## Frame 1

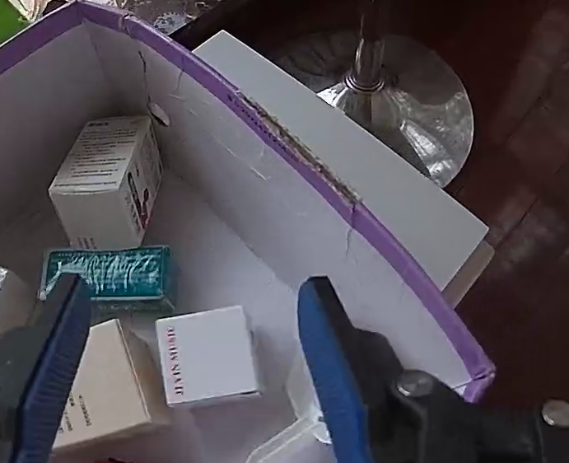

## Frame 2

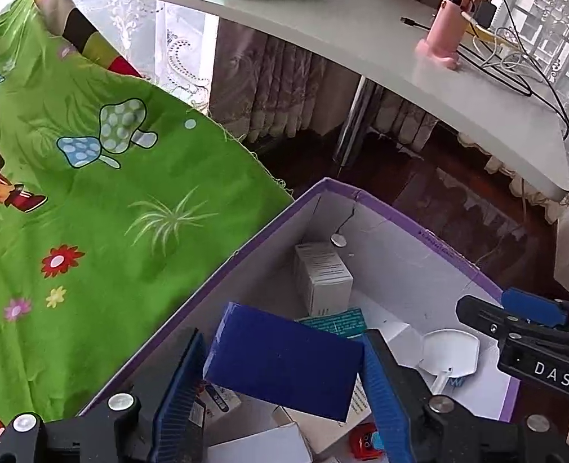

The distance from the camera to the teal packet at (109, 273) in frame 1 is 246 millimetres.
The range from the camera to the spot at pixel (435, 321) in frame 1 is 160 millimetres.
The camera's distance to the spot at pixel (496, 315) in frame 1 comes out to 824 millimetres.
